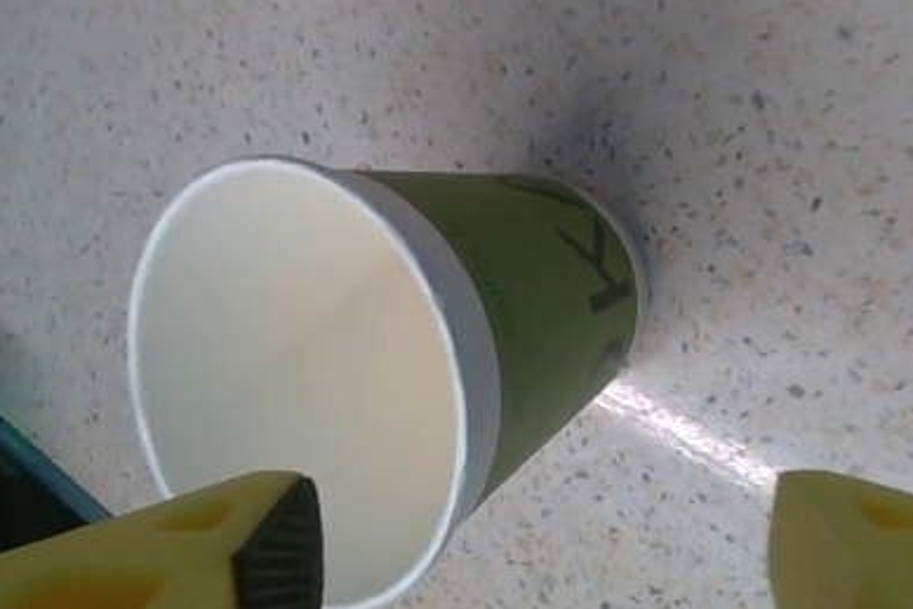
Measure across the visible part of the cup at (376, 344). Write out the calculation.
Physical size: about 8.1 cm
Edge pixels: (202, 177), (509, 472)
Size in pixels = sqrt((509 - 202)^2 + (472 - 177)^2) = 426 px
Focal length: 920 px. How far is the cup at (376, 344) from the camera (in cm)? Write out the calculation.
Depth = focal length * physical size / size in pixels = 920 * 8.1 / 426 = 17.5 cm
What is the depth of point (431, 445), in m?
0.19
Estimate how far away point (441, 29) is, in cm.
28.1
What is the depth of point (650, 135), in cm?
24.9
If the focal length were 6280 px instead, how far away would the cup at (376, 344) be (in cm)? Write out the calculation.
Depth = focal length * physical size / size in pixels = 6280 * 8.1 / 426 = 119.4 cm
